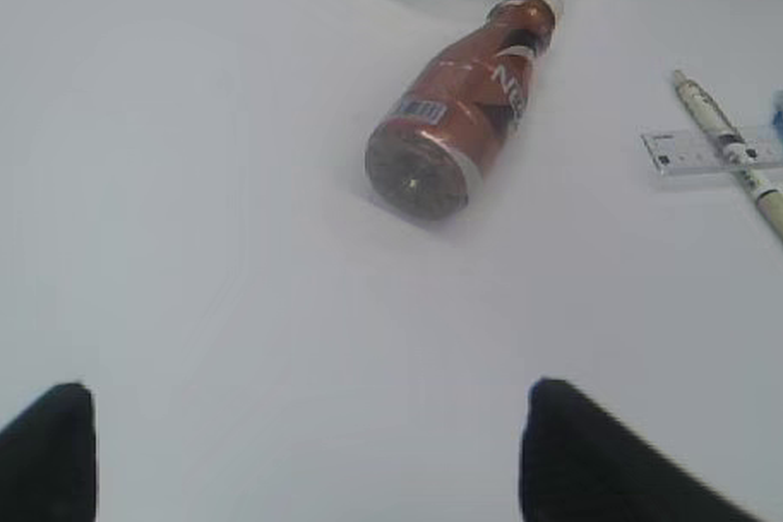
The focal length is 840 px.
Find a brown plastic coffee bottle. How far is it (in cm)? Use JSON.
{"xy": [446, 132], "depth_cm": 38.6}
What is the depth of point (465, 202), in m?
0.397
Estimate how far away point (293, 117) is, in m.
0.465
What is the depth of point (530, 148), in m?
0.459
